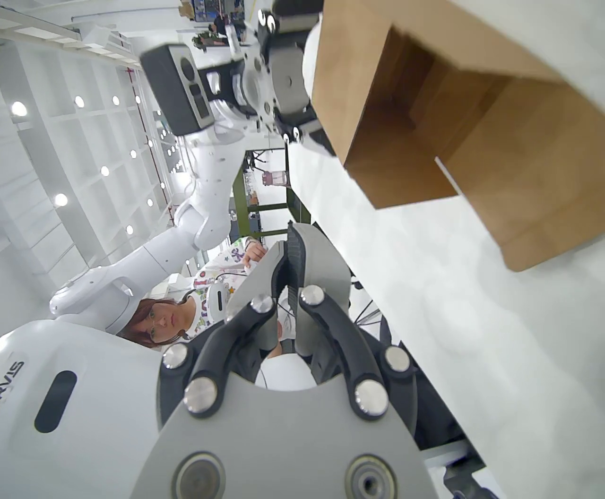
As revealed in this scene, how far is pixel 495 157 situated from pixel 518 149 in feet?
0.04

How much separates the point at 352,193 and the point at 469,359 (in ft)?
0.75

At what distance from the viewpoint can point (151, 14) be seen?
13.275 feet

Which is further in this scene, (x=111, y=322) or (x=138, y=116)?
(x=138, y=116)

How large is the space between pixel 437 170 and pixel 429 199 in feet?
0.11

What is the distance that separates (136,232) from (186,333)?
634.0cm

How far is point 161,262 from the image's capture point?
1.528 ft

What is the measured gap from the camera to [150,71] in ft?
0.53

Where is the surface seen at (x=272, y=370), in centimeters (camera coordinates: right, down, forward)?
(-4.1, 22.0, 36.7)

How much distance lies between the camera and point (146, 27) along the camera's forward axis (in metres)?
4.12

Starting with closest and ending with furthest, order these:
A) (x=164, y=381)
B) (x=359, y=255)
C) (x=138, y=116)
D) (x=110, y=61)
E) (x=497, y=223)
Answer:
1. (x=164, y=381)
2. (x=497, y=223)
3. (x=359, y=255)
4. (x=110, y=61)
5. (x=138, y=116)

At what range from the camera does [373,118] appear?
0.19 m

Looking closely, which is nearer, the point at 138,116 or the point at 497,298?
the point at 497,298

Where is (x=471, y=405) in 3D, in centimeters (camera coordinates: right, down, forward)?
(14.8, 14.0, 17.1)

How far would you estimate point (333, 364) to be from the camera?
0.07 m

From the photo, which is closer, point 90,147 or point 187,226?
point 187,226

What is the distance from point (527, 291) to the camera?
120mm

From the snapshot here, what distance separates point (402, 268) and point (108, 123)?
7267 millimetres

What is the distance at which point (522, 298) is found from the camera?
12.3cm

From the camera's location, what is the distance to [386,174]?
157 mm

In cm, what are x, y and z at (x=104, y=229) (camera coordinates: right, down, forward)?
(-422.4, -19.1, 473.2)

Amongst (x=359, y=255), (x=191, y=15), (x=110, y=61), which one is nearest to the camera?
(x=359, y=255)

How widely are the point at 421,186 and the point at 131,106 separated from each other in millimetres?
8300
